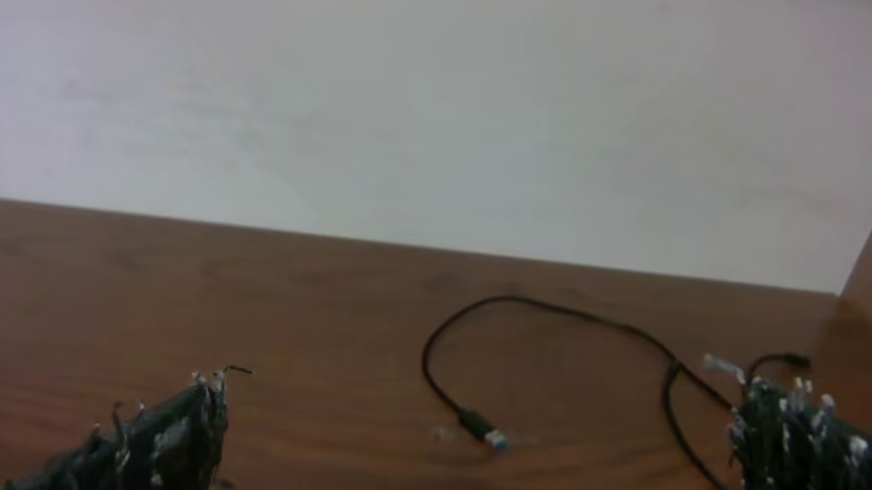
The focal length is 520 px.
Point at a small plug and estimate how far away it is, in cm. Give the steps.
Position in the image: (476, 425)
Endpoints: (458, 411), (504, 448)
Apparent span = √((504 − 458)² + (448 − 411)²) = 59 px
Actual span ≈ 4.6 cm
Depth = focal length × actual span ÷ apparent span = 520 × 4.6 ÷ 59 = 40.5 cm
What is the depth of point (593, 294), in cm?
61.3
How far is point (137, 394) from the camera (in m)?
0.379
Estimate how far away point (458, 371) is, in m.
0.454
